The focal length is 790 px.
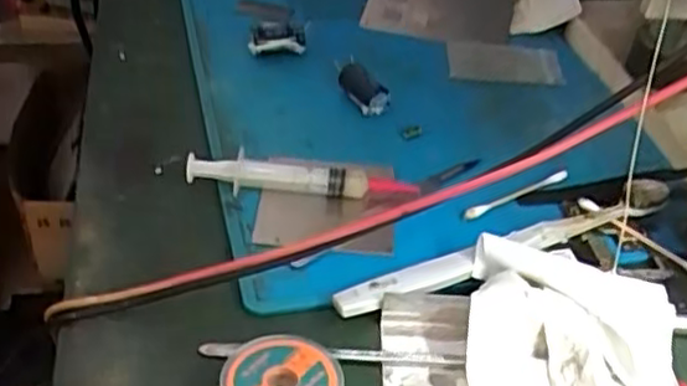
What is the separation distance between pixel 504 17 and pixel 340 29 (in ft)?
0.36

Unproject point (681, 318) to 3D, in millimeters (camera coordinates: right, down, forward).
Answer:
(146, 54, 337)

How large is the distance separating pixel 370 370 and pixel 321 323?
0.103 ft

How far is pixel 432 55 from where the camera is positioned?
0.50 metres

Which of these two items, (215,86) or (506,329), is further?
(215,86)

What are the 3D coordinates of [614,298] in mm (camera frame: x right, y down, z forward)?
(117, 46, 337)

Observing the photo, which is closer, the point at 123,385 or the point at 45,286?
the point at 123,385

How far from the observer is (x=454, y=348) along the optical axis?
0.33 metres

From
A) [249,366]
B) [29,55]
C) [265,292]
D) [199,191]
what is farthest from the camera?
[29,55]

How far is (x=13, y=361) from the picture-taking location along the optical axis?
46.64 inches

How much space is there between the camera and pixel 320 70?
0.47 m

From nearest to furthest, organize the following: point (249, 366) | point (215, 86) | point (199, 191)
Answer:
point (249, 366)
point (199, 191)
point (215, 86)

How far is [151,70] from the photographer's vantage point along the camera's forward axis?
1.499 ft

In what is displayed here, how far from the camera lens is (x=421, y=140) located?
0.43 metres

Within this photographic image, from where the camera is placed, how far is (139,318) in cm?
33.0

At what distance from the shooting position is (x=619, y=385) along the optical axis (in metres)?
0.32

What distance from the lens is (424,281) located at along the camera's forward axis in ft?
1.13

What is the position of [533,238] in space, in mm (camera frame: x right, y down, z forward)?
(88, 21, 363)

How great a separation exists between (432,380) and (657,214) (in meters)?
0.15

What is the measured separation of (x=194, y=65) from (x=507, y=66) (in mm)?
194

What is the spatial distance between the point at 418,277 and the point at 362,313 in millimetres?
31

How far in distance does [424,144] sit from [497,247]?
0.10m
